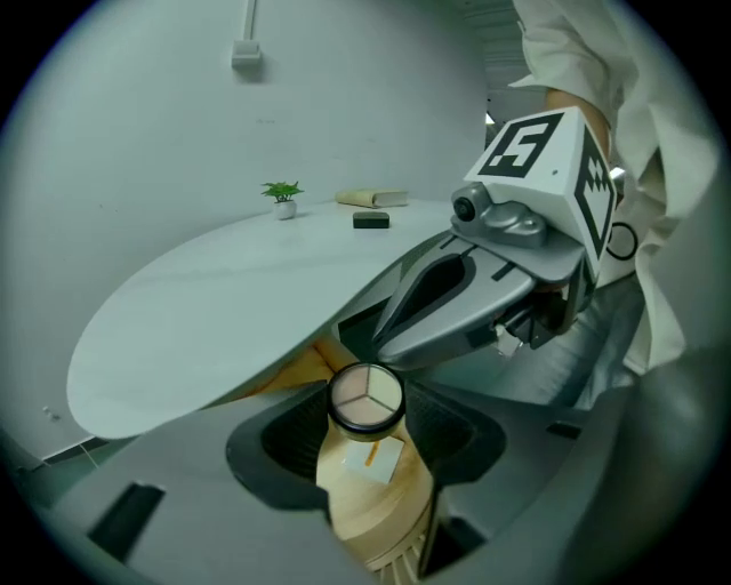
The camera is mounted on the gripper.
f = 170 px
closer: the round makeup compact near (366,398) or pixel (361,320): the round makeup compact near (366,398)
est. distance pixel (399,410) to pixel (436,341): 4.6 centimeters
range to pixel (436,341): 8.9 centimeters
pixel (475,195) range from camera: 8.8 centimeters
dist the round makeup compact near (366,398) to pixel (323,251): 17.4 centimeters
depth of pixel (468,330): 8.1 centimeters
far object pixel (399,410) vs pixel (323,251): pixel (323,251)
